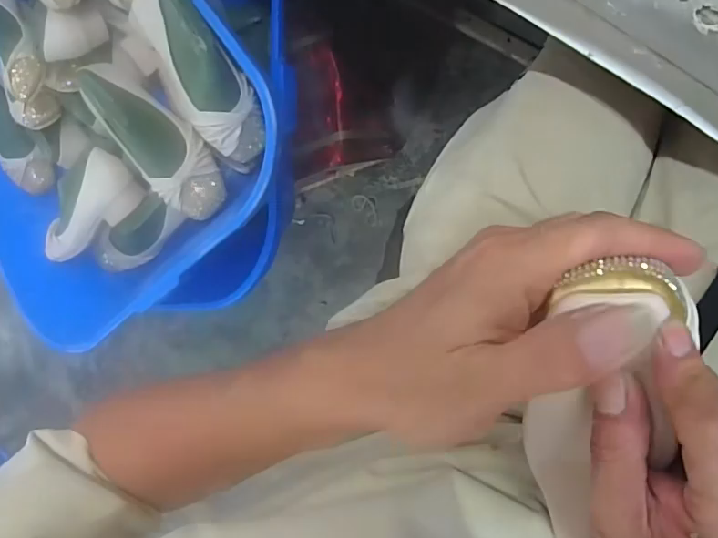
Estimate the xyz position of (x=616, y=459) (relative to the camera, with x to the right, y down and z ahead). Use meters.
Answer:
(0.096, 0.073, 0.186)

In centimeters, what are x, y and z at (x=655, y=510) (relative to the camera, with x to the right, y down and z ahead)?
(11.5, 9.5, 18.1)

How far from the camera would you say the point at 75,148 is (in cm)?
75.7

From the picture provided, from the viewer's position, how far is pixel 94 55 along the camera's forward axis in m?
0.650

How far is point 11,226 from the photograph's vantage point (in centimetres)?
78.1

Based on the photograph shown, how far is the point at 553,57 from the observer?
1.252 feet

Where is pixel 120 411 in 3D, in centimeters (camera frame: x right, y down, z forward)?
(-13.3, 8.2, 28.8)

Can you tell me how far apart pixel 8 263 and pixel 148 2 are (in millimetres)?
520

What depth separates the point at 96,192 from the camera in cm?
64.6

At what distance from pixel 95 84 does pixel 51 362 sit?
1397 mm

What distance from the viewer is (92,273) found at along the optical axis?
0.798 meters

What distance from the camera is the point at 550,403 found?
222 mm

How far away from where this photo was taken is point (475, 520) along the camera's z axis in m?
0.273

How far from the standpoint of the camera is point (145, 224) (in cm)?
70.1

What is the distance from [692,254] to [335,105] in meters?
0.672
